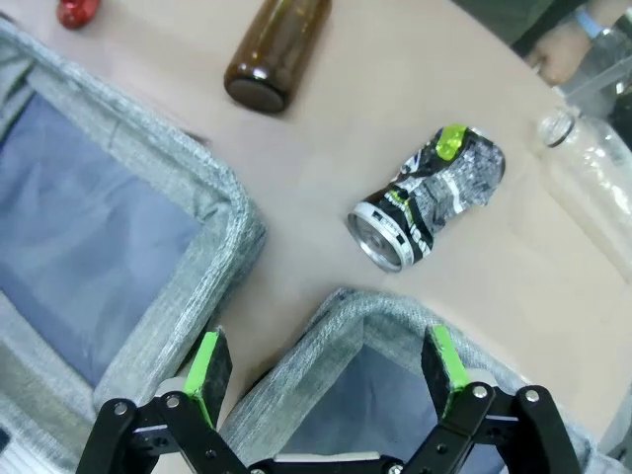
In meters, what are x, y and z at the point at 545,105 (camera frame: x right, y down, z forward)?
(0.250, -0.152, 0.312)

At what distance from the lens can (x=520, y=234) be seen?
290 millimetres

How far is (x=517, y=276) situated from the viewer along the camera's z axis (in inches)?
11.27

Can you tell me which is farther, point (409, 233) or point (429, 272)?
point (429, 272)

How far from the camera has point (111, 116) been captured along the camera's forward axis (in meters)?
0.217

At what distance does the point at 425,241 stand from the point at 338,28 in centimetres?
21.1

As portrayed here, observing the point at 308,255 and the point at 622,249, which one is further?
the point at 622,249

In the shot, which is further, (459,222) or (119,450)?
(459,222)

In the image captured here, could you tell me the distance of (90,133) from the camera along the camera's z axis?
23.7 cm

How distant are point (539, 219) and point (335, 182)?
0.201 metres

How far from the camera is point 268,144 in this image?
0.885 feet

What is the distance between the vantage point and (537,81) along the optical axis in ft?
1.031

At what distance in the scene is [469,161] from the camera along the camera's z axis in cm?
25.1

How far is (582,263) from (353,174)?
0.848 feet

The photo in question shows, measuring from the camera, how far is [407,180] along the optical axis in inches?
9.42

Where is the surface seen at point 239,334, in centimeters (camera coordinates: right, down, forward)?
(-5.7, 6.6, 25.4)

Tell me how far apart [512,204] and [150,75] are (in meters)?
0.342

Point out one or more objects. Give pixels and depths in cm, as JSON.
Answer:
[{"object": "crushed can", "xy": [425, 197], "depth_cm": 23.2}]
